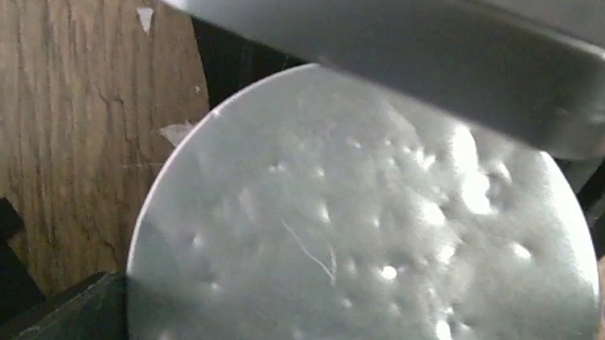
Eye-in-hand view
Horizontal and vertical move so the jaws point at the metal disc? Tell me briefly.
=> Just 0.004 meters left and 0.011 meters up.
